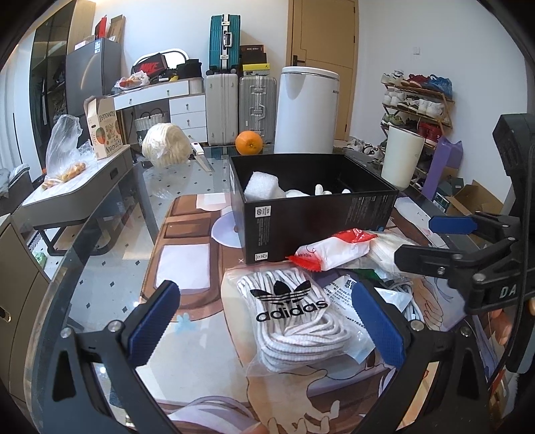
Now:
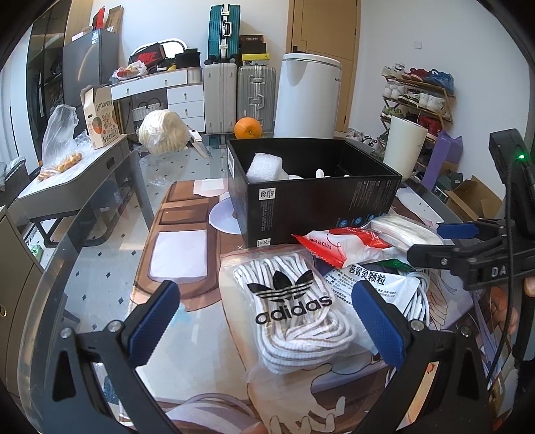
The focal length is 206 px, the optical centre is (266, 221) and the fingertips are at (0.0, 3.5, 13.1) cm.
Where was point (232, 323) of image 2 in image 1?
[233, 331]
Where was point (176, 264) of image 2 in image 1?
[180, 276]
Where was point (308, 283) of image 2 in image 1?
[305, 290]
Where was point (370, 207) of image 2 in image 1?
[367, 221]
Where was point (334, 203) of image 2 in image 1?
[329, 219]
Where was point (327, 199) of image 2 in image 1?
[322, 215]
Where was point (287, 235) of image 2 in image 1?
[284, 250]
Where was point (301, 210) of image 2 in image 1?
[296, 225]
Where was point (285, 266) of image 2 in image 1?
[285, 277]
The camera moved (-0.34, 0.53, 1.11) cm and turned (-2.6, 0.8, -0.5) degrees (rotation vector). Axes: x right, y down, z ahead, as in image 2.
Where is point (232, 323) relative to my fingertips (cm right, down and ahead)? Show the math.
Same point in image 1: (233, 331)
Lens distortion: too large to triangulate
Depth by eye ≈ 13.7 cm
Right of the camera ≈ -2.5 cm
Down from the camera ≈ 7.5 cm
From the fingertips = (right, down, depth) - fingertips = (-2.5, 7.5, 13.7) - (0.0, 3.5, 13.1) = (-2.5, 4.0, 0.6) cm
Would the fingertips close on that exact spot? no
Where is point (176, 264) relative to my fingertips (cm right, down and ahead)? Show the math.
Same point in image 1: (180, 276)
Lens distortion: small
Without the rotation = (180, 276) rotated by (2.6, -0.8, 0.5) degrees = (177, 266)
Disparity in y = 266 - 264 = 2 px, too small to triangulate
Depth by eye ≈ 17.4 cm
Right of the camera ≈ -8.4 cm
Down from the camera ≈ 3.9 cm
From the fingertips = (right, down, depth) - fingertips = (-8.4, 3.9, 17.4) - (0.0, 3.5, 13.1) = (-8.4, 0.4, 4.3) cm
Would the fingertips close on that exact spot? no
